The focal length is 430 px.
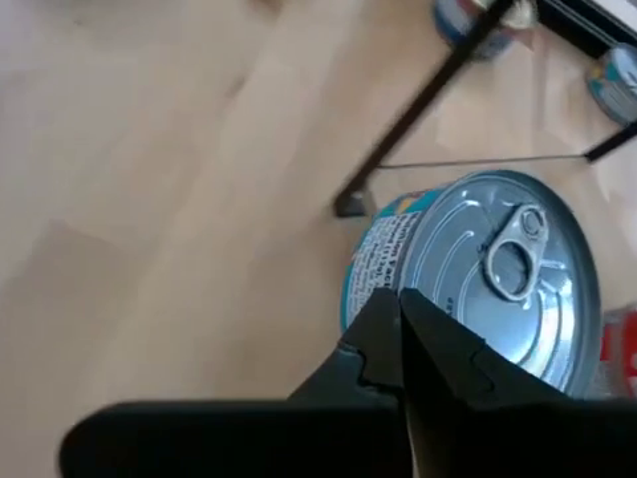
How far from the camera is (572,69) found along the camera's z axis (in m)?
0.445

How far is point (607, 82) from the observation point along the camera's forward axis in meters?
0.421

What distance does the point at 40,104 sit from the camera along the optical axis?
22.5cm

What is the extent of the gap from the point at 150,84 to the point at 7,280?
128mm

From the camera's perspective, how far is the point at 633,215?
383 mm

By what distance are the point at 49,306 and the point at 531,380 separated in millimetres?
196

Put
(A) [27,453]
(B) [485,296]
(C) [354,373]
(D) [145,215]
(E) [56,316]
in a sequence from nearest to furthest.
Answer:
1. (C) [354,373]
2. (B) [485,296]
3. (A) [27,453]
4. (E) [56,316]
5. (D) [145,215]

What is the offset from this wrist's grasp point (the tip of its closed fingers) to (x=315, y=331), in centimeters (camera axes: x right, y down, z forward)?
(-1.9, 3.1, 12.2)

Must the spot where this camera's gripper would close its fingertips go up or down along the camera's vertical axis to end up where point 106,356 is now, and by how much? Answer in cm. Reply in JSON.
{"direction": "down", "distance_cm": 3.3}

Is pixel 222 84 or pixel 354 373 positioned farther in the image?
pixel 222 84

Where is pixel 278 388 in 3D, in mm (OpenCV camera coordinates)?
(-19, 73, 212)

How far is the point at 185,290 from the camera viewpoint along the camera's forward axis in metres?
0.215

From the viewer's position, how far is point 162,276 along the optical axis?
0.214 m

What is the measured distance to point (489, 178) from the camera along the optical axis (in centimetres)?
14.7

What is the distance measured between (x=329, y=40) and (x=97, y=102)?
0.562 feet

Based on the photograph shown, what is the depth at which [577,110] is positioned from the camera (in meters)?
0.417

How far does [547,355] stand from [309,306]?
0.123 metres

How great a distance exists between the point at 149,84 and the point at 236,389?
176 millimetres

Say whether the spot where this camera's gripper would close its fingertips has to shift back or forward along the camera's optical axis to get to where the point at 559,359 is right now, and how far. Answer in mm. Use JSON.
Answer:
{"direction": "forward", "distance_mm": 38}

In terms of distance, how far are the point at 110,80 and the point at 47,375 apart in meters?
0.156

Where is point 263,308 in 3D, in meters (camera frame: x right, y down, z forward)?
(-0.028, 0.036, 0.225)

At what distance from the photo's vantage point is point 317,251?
0.249m

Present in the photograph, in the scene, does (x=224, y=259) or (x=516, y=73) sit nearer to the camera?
(x=224, y=259)

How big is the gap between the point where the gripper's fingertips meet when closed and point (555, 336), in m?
0.080

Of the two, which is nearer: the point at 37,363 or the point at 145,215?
the point at 37,363

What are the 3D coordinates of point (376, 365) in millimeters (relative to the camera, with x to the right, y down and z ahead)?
(9, 20, 67)

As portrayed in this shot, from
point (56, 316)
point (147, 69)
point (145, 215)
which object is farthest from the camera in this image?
point (147, 69)
